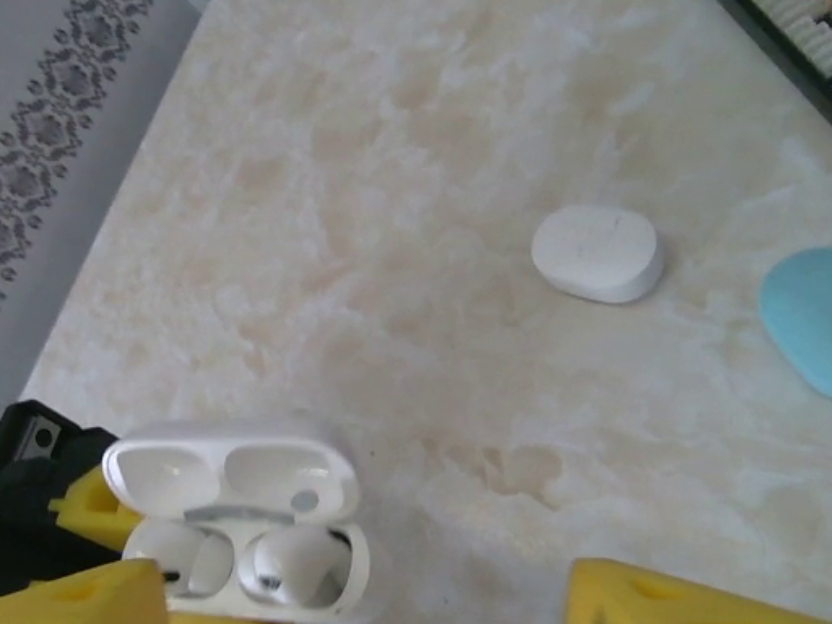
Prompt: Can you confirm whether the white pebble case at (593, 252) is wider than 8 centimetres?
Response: nope

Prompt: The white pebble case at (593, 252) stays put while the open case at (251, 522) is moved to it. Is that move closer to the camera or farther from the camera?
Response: farther

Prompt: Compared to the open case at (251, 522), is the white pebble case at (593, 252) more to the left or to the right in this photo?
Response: right

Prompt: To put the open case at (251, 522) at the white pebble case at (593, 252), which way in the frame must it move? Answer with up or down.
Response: up

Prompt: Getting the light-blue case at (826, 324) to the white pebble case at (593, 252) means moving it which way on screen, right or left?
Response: left

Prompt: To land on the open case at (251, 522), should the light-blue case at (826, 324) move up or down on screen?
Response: down

